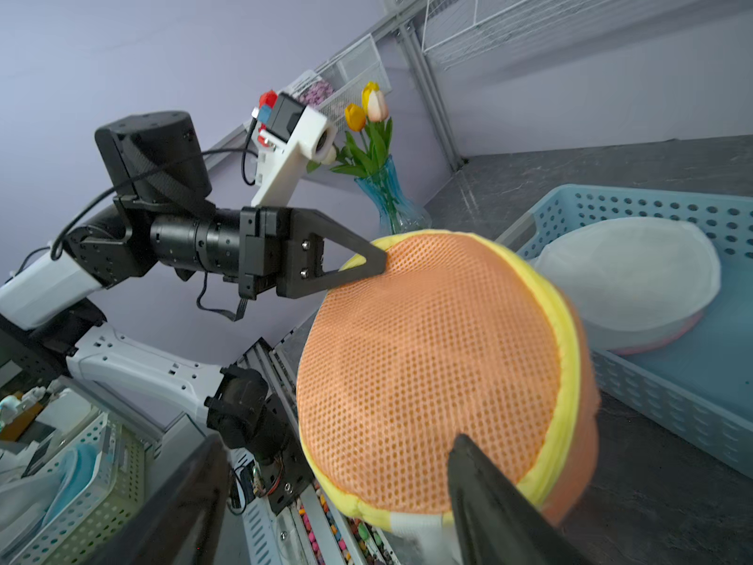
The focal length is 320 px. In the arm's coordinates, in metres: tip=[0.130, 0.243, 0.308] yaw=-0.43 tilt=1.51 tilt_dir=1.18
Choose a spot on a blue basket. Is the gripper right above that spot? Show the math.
Blue basket: pixel (706, 385)
Where the gripper would land: (432, 557)
Error right in the image ≈ 0.219 m
Error up in the image ≈ 0.148 m
Image right, in the arm's axes = (cos(yaw), sin(yaw)) = (cos(-0.43), sin(-0.43)) = (0.909, -0.417)
Image up, in the arm's axes = (-sin(yaw), cos(yaw)) = (0.417, 0.909)
Move = error right × image right + error up × image up = 0.219 × (0.909, -0.417) + 0.148 × (0.417, 0.909) = (0.261, 0.043) m
Goal = tip + move = (0.130, 0.243) + (0.261, 0.043) = (0.391, 0.286) m
Distance to move = √(0.261² + 0.043²) = 0.265 m
Lined up (within 0.02 m)? 0.265 ≥ 0.02, so no
